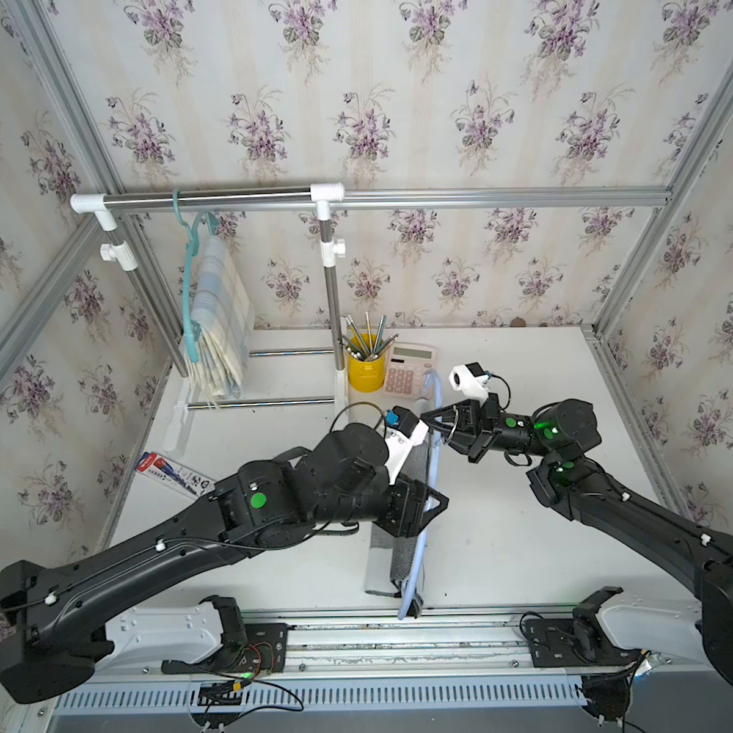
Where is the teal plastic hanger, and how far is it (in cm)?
(194, 329), 77.5 cm
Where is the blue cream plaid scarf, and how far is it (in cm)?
(223, 323), 84.9 cm
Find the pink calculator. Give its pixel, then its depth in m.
(406, 364), 1.125 m
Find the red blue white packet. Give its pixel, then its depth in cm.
(158, 468), 94.7 cm
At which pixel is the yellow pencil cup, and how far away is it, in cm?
(363, 376), 103.5 cm
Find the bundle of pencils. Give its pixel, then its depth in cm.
(367, 344), 107.0 cm
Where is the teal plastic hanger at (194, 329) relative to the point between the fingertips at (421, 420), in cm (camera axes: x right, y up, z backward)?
-38.0, 14.3, -13.6
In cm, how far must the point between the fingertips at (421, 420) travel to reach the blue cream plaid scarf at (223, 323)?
44.3
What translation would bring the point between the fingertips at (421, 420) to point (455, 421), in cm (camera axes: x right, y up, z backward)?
5.4, -0.5, -3.1
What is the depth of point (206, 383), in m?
0.908
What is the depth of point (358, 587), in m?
0.808
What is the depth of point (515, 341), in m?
1.219
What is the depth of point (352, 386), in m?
1.095
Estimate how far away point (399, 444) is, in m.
0.559
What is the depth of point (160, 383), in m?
1.163
